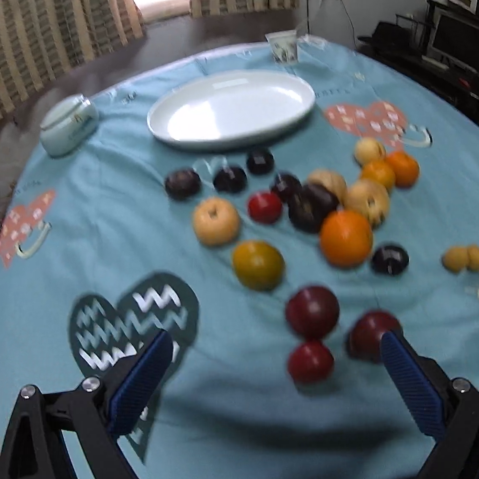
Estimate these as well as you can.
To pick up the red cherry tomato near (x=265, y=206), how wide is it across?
3 centimetres
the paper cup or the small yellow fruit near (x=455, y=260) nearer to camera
the small yellow fruit
